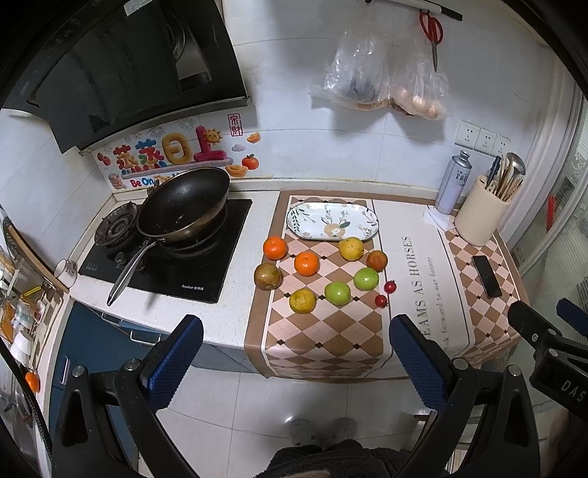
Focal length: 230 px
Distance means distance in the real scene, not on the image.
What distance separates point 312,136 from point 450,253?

0.571 m

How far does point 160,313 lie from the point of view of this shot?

0.515 m

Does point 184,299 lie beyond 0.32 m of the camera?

yes

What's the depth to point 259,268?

0.523 m

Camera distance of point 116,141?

0.642 m

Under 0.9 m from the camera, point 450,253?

yes

